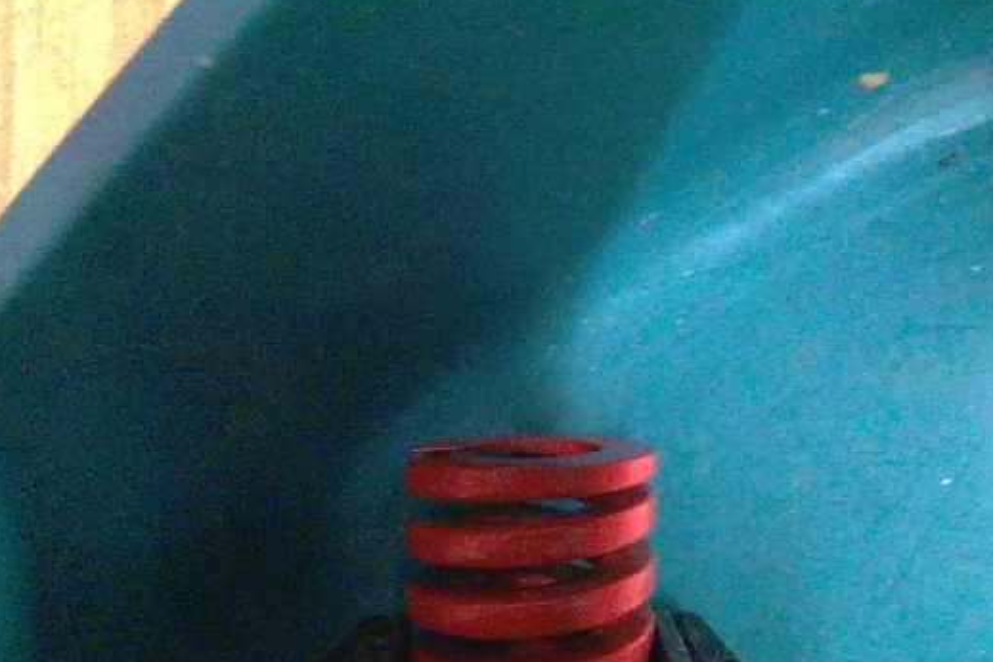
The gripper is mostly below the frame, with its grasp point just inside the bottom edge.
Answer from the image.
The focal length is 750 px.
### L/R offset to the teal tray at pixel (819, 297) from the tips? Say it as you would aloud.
right: three centimetres

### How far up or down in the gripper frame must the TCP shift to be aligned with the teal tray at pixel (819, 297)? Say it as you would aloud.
up: four centimetres

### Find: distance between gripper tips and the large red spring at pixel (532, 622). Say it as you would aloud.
two centimetres

